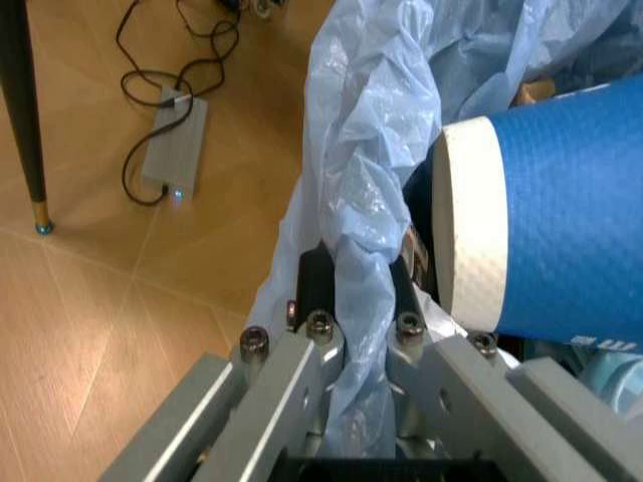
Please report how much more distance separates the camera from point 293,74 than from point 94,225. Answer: 46.2 cm
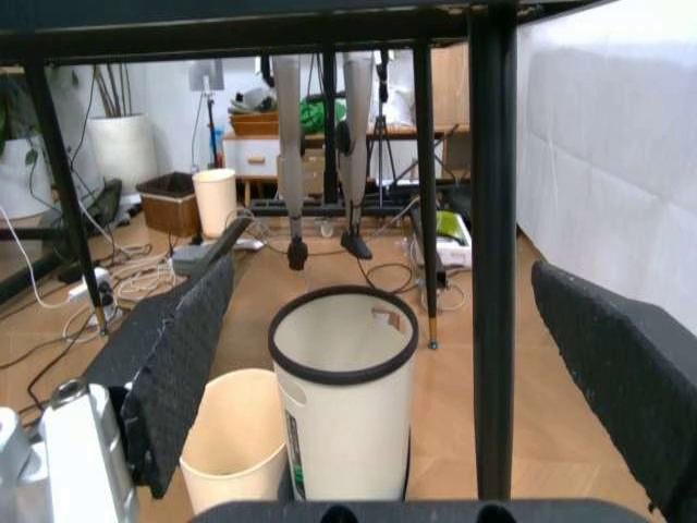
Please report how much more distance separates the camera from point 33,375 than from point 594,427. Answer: 23.9 cm
